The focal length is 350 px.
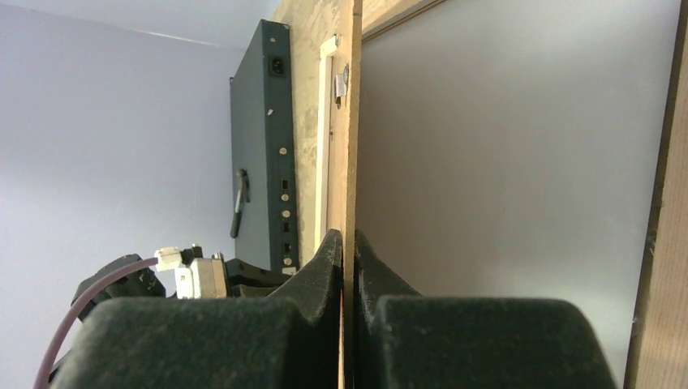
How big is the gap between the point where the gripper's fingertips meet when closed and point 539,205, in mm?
109

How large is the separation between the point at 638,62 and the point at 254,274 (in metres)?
0.355

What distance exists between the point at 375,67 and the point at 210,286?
0.245m

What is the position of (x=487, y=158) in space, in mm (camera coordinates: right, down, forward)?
(84, -26, 215)

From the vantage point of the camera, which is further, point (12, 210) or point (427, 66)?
point (12, 210)

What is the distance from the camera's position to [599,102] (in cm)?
15.9

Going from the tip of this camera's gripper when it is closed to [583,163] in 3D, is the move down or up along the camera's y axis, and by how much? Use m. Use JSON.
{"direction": "up", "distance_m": 0.033}

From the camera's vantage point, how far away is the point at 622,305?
0.153m

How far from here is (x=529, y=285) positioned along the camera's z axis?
19.2 centimetres

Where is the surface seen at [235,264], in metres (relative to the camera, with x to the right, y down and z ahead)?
(-0.120, 0.067, 0.367)

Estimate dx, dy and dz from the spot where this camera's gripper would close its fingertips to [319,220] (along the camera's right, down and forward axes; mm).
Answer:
(-37, 10, 285)

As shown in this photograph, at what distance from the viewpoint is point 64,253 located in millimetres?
648

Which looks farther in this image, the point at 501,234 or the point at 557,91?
the point at 501,234

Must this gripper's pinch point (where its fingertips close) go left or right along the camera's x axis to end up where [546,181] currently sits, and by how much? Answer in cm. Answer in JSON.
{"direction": "right", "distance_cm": 10.4}

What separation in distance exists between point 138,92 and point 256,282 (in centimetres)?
56.6

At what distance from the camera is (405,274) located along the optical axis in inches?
11.29

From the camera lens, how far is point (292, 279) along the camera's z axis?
9.2cm

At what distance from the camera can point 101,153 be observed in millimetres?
682

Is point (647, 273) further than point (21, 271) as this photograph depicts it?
No

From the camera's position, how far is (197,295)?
0.299 metres

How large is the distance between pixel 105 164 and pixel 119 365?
80.5cm

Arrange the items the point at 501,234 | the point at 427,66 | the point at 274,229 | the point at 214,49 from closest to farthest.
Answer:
the point at 501,234 → the point at 427,66 → the point at 274,229 → the point at 214,49

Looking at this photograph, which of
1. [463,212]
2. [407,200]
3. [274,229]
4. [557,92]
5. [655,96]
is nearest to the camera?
[655,96]

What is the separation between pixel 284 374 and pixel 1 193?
84.0 centimetres

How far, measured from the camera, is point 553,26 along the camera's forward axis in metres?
0.177

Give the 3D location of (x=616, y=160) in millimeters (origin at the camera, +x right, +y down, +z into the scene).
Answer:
(117, -18, 154)

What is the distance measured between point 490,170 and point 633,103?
7.8cm
